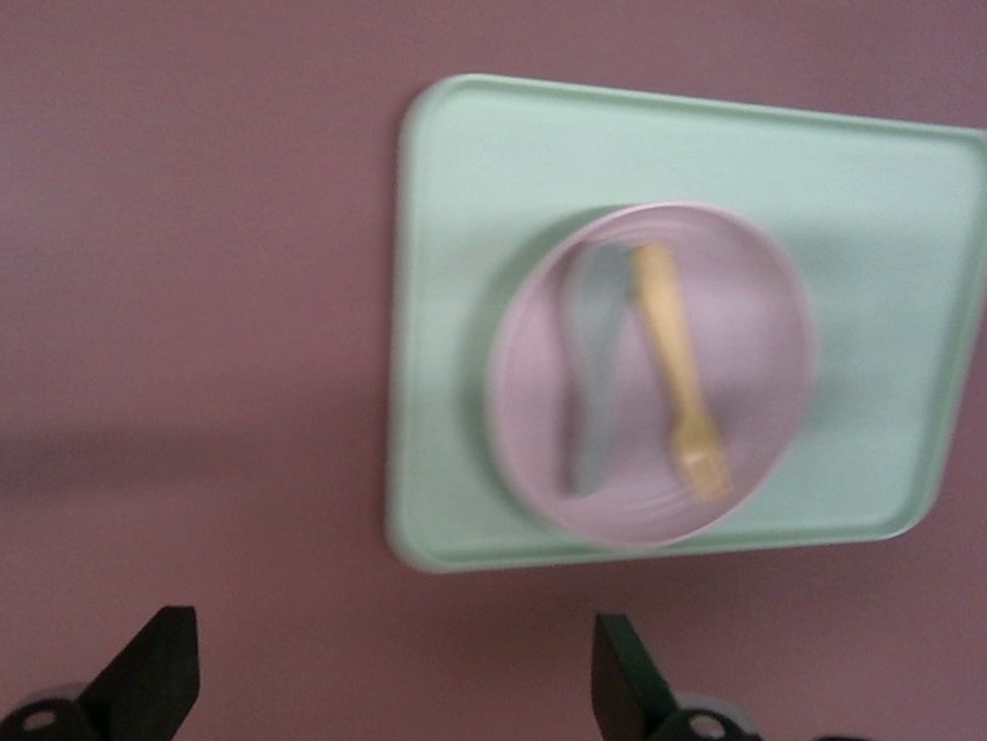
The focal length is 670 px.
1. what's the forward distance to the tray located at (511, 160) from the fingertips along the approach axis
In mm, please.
199 mm
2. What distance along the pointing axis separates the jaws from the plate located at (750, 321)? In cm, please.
23.5 cm
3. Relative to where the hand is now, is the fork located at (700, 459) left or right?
right
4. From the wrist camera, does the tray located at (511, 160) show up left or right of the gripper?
right
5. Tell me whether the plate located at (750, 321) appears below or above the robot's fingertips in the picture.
above
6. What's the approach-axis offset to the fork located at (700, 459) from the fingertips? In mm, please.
230 mm
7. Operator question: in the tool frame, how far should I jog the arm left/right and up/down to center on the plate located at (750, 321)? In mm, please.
192 mm right / 86 mm up
